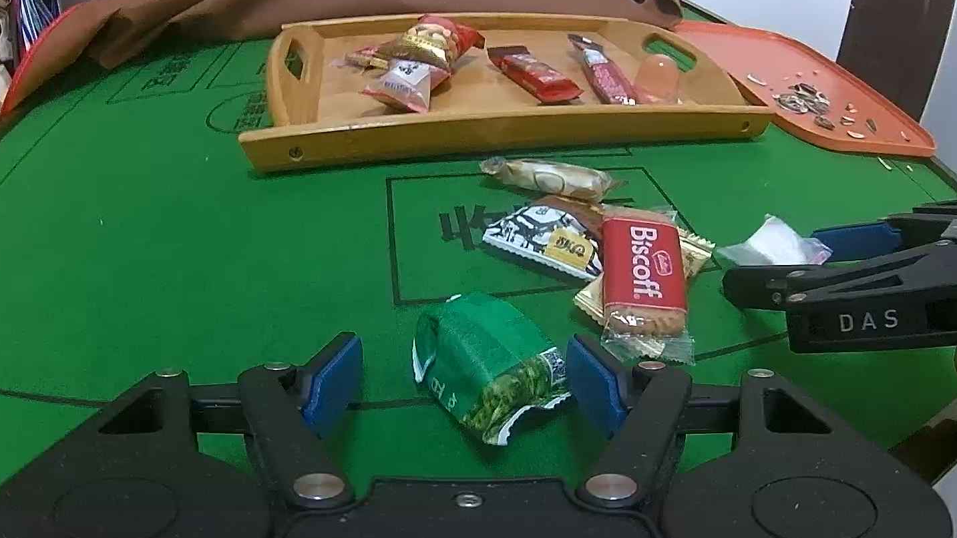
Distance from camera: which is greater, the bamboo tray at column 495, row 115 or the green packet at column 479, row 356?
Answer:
bamboo tray
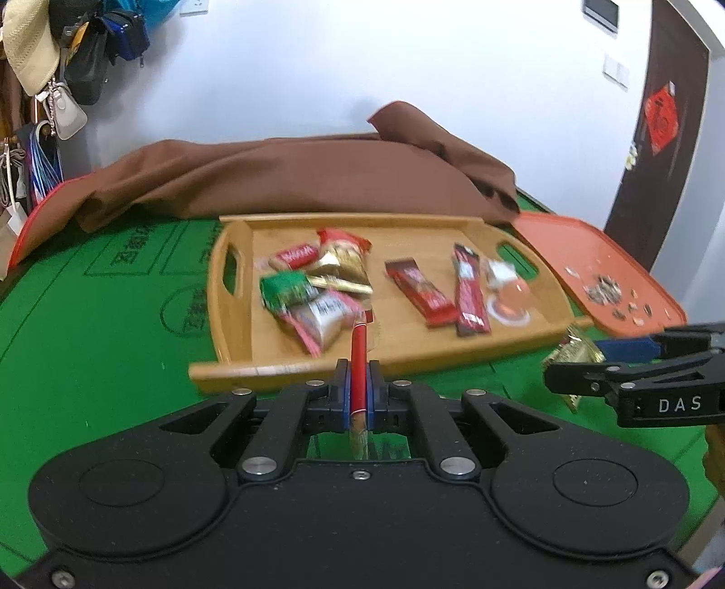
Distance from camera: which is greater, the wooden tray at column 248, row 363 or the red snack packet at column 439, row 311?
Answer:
red snack packet
